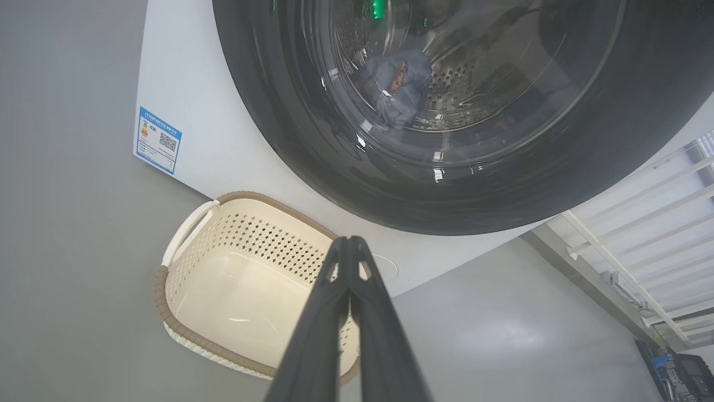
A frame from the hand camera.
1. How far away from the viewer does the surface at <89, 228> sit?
14.7 in
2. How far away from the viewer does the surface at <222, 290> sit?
17.3 in
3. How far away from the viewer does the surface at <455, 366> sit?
24.4 in
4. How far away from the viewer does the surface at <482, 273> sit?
36.4 in
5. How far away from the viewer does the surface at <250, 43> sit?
10.6 in
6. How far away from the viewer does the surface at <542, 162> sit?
12.0 in
